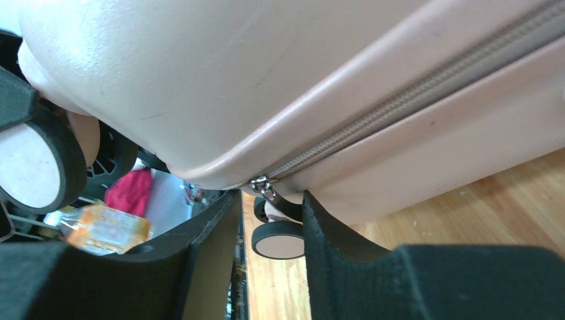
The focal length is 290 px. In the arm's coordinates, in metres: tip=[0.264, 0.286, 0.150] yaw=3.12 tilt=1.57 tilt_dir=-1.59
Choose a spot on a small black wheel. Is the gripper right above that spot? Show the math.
Small black wheel: at (260, 208)
Spot straight below the gripper: (268, 196)
Error right in the image ≈ -0.014 m
Error up in the image ≈ 0.002 m
Image right, in the arm's axes = (cos(yaw), sin(yaw)) = (cos(3.12), sin(3.12)) = (-1.000, 0.022)
Image up, in the arm's axes = (-sin(yaw), cos(yaw)) = (-0.022, -1.000)
Move = error right × image right + error up × image up = -0.014 × (-1.000, 0.022) + 0.002 × (-0.022, -1.000) = (0.014, -0.002) m
Goal = tip + move = (0.264, 0.286) + (0.014, -0.002) = (0.278, 0.284) m
Length of the move = √(0.014² + (-0.002)²) = 0.014 m
Lined up (within 0.02 m)? 0.014 < 0.02, so yes
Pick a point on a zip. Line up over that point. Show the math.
Zip: at (538, 28)
Spot straight below the gripper: (268, 196)
Error right in the image ≈ 0.120 m
Error up in the image ≈ 0.003 m
Image right, in the arm's axes = (cos(yaw), sin(yaw)) = (cos(3.12), sin(3.12)) = (-1.000, 0.022)
Image up, in the arm's axes = (-sin(yaw), cos(yaw)) = (-0.022, -1.000)
Move = error right × image right + error up × image up = 0.120 × (-1.000, 0.022) + 0.003 × (-0.022, -1.000) = (-0.120, 0.000) m
Goal = tip + move = (0.264, 0.286) + (-0.120, 0.000) = (0.144, 0.286) m
Length of the move = √((-0.120)² + 0.000²) = 0.120 m
Lined up before the move (within 0.02 m)? 0.120 ≥ 0.02, so no
